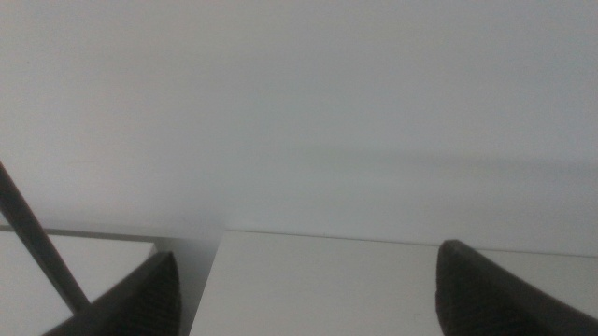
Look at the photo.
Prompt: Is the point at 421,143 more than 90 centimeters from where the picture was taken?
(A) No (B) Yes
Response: (A) No

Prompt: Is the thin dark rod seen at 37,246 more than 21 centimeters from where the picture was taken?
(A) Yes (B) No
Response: (A) Yes

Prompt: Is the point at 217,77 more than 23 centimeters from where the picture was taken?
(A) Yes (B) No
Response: (A) Yes

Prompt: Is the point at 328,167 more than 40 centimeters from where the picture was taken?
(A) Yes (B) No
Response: (A) Yes

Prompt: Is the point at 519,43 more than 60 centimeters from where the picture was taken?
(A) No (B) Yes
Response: (A) No

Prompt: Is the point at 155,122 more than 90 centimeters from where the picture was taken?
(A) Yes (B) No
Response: (B) No

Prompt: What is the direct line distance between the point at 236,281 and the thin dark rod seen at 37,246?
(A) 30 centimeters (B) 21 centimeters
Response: (A) 30 centimeters

